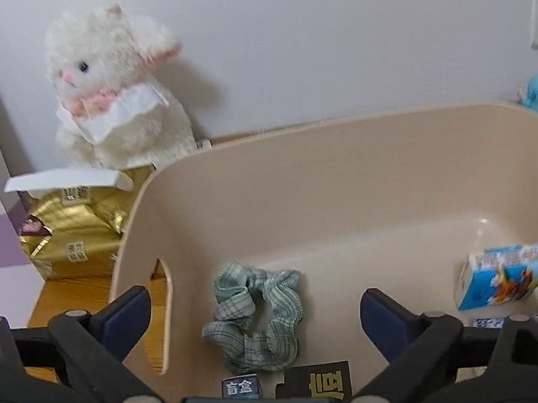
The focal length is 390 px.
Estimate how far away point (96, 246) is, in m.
0.332
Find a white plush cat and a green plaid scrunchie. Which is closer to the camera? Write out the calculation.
White plush cat: at (115, 84), depth ≈ 37.2 cm
Green plaid scrunchie: at (256, 318), depth ≈ 27.1 cm
Compare the depths: 27.1 < 37.2
Answer: green plaid scrunchie
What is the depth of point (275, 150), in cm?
27.6
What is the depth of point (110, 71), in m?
0.364
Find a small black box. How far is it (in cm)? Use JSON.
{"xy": [318, 380], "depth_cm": 22.8}
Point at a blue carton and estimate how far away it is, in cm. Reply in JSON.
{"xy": [503, 276], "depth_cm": 22.6}
